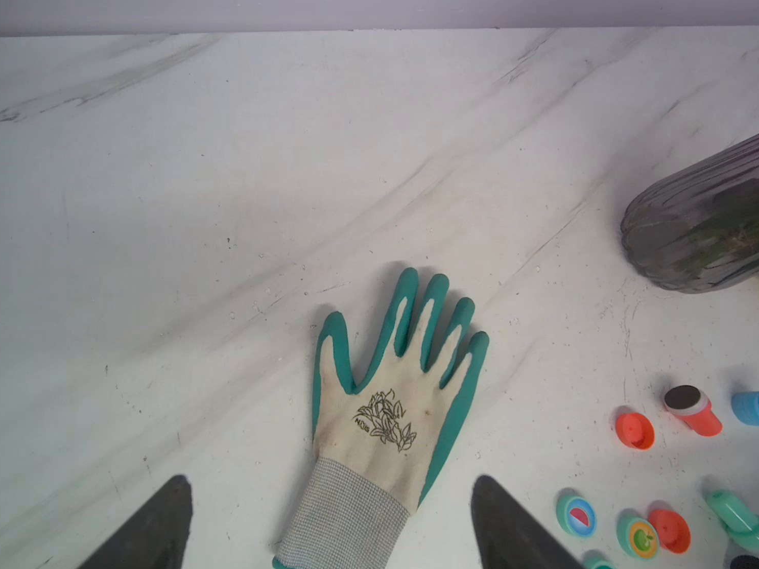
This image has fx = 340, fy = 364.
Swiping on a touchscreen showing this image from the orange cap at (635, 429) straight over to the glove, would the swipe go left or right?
Left
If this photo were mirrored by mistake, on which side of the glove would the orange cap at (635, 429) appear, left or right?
Left
